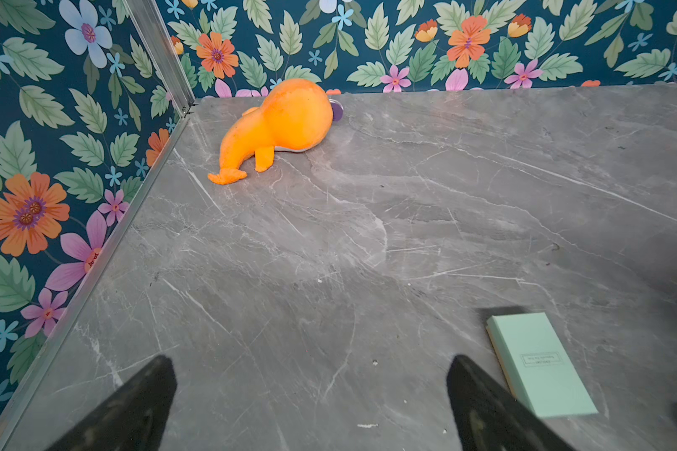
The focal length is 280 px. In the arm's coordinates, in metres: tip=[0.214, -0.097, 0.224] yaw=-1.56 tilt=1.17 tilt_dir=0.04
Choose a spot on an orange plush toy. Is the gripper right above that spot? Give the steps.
Orange plush toy: pixel (288, 125)
Where the gripper would land: (331, 430)
Error right in the image ≈ -0.052 m
Error up in the image ≈ 0.351 m
Image right, in the arm's axes = (cos(yaw), sin(yaw)) = (cos(-1.56), sin(-1.56)) = (0.011, -1.000)
Image up, in the arm's axes = (-sin(yaw), cos(yaw)) = (1.000, 0.011)
Move = error right · image right + error up · image up = -0.052 · (0.011, -1.000) + 0.351 · (1.000, 0.011) = (0.350, 0.056) m
Goal = tip + move = (0.214, -0.097) + (0.350, 0.056) = (0.564, -0.041) m
Length of the move = √(0.350² + 0.056²) = 0.354 m
Lined up (within 0.02 m)? 0.354 ≥ 0.02, so no
